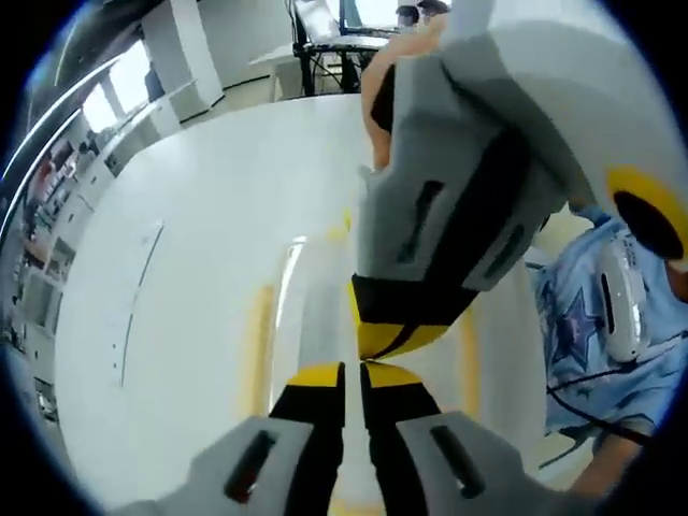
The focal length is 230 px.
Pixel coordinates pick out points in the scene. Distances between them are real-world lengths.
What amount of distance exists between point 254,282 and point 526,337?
12.36 inches

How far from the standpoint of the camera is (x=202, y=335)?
0.208 meters

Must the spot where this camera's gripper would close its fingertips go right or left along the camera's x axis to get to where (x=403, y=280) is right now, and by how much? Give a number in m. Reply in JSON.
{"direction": "right", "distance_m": 0.021}

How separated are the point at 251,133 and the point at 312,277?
1.306 ft

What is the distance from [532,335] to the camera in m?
0.182

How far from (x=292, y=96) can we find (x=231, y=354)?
2.857 meters

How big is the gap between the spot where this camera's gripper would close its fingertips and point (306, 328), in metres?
0.097

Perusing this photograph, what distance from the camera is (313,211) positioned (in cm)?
28.5

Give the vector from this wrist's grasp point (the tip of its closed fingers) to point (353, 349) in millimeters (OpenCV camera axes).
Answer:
(6, 35, 74)

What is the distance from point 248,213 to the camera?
29.2cm

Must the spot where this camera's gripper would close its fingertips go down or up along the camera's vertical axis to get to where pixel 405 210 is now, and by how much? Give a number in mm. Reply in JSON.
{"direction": "up", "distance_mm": 63}

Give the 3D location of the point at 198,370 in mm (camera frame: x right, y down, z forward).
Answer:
(-168, 125, 188)

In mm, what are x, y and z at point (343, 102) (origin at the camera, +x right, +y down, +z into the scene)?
(-16, -383, 467)

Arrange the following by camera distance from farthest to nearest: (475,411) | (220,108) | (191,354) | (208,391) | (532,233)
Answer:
(220,108), (191,354), (208,391), (475,411), (532,233)

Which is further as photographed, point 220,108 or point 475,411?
point 220,108

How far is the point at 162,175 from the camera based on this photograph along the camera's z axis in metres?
0.398

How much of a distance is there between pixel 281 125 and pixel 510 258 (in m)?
0.505

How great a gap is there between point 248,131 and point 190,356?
0.472 meters

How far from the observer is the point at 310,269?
0.797 ft

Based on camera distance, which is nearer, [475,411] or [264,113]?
[475,411]

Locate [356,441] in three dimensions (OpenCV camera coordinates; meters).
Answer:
(0.006, 0.163, 0.153)

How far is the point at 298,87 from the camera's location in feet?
6.598

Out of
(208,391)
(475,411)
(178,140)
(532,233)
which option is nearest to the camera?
(532,233)

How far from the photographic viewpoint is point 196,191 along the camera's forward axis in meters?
0.336

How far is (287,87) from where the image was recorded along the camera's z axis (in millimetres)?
2006

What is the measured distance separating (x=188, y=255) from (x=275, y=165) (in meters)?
0.201

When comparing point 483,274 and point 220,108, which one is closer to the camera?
point 483,274
